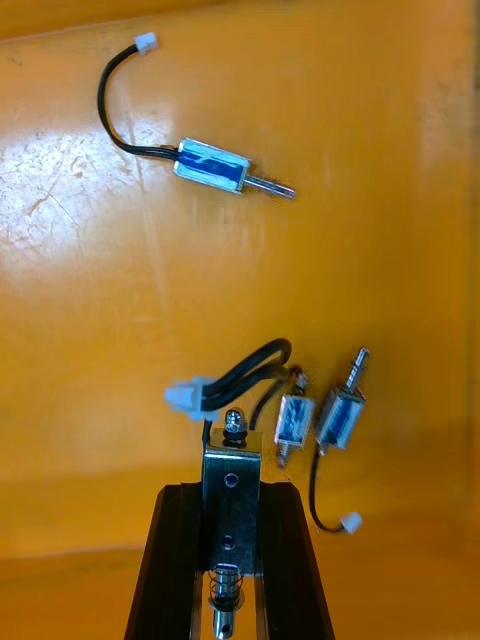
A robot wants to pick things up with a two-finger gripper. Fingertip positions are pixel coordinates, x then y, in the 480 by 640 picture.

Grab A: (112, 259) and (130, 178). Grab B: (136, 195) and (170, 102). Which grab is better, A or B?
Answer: B

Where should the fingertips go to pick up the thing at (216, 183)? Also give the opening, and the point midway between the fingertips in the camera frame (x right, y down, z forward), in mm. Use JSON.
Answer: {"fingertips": [[193, 207], [216, 120]], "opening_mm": 38, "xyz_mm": [-12, -65, 176]}

